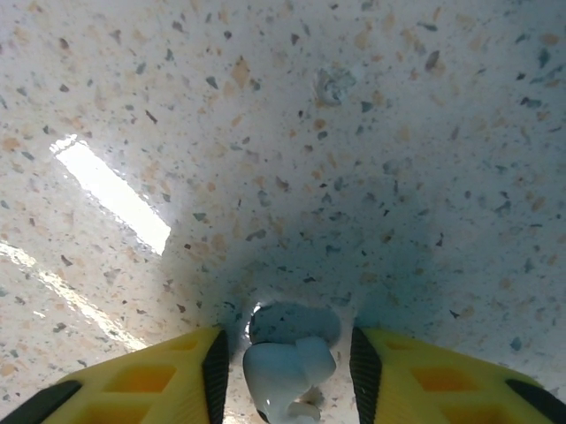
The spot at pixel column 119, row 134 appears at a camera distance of 0.075 metres.
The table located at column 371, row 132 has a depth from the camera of 0.073 metres.
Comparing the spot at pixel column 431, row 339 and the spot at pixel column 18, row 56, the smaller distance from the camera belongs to the spot at pixel column 18, row 56.
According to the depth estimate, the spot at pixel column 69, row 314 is 0.092 metres from the camera.
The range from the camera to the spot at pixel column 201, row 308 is 0.090 metres.
